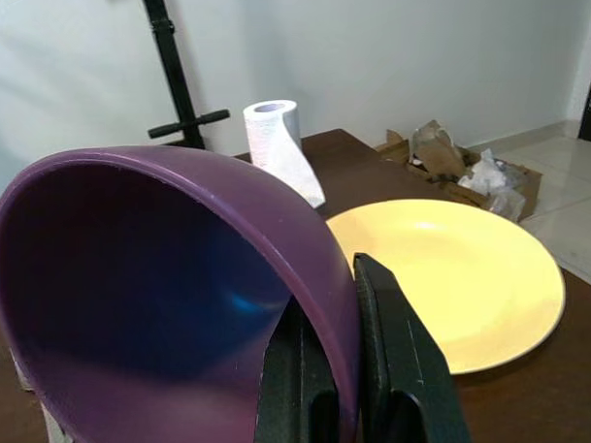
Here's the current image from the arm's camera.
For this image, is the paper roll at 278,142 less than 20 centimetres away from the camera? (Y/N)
N
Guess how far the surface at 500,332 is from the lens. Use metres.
Somewhere near 0.261 metres.
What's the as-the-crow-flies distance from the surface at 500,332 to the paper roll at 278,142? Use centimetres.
They're about 31.0 centimetres apart.
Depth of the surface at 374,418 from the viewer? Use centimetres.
Maybe 6.3 centimetres.
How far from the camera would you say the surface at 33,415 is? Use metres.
About 0.279 metres from the camera.
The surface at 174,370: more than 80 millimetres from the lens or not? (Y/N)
Y
